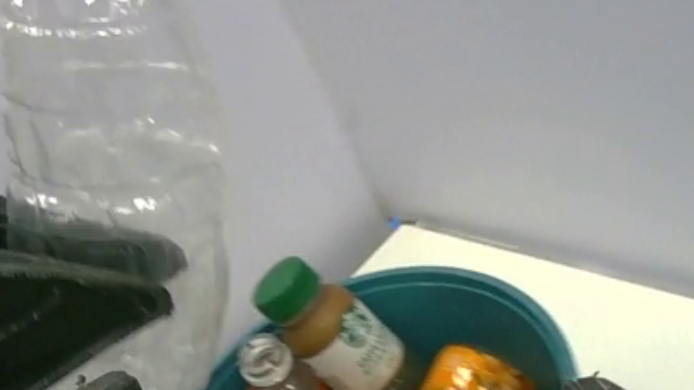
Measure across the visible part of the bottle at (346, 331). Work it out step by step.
Real size ≈ 5.0 cm
Edge pixels: (312, 369), (368, 308)
Apparent size = sqrt((368 - 312)^2 + (369 - 308)^2) = 83 px
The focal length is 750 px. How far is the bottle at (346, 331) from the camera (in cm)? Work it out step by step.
Distance = focal length * real size / apparent size = 750 * 5.0 / 83 = 45.2 cm
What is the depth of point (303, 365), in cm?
45.7
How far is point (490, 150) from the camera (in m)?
0.788
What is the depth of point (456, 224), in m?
0.933
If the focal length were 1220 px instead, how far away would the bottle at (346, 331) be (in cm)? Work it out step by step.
Distance = focal length * real size / apparent size = 1220 * 5.0 / 83 = 73.5 cm
